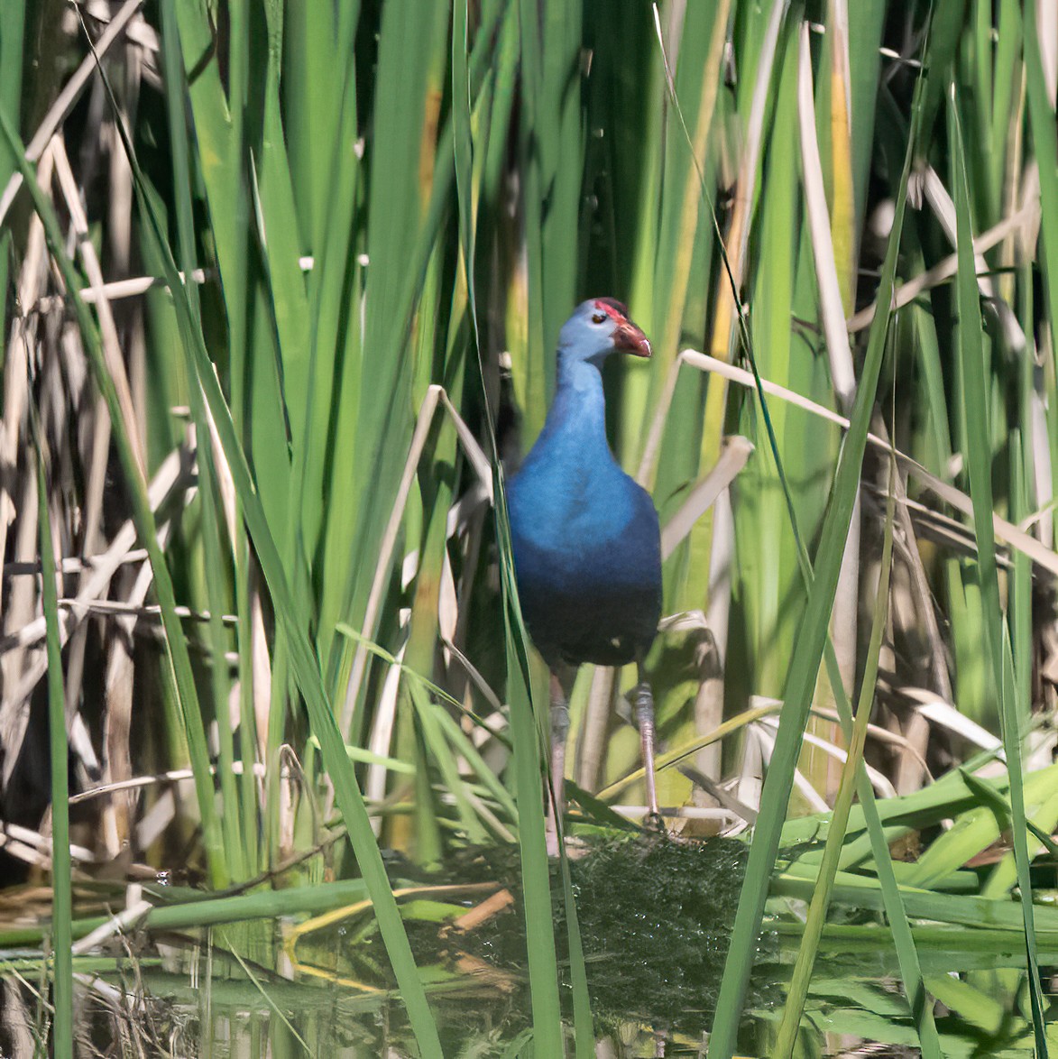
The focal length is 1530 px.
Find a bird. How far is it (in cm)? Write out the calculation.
Position in the image: (587, 535)
Opposite edges: (557, 840), (583, 302)
Apparent size = sqrt((583 - 557)^2 + (840 - 302)^2) = 539 px
Real size ≈ 44.6 cm
Depth = focal length * real size / apparent size = 1530 * 44.6 / 539 = 126.6 cm
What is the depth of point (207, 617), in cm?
128.7
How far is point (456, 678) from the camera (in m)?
1.255
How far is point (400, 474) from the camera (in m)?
1.241
